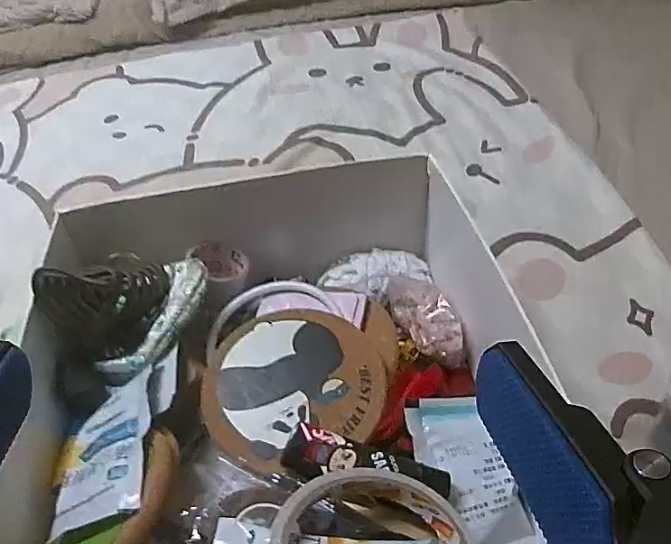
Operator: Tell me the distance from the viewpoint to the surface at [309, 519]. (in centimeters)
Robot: 22.2 cm
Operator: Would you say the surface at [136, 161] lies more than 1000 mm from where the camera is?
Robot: no
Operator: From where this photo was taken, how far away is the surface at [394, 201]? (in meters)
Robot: 0.390 m
